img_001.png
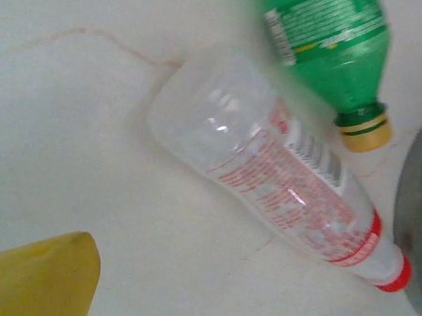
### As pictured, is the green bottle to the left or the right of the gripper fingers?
right

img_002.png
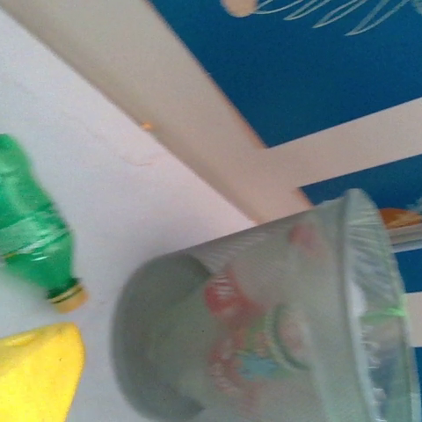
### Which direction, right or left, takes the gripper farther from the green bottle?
right

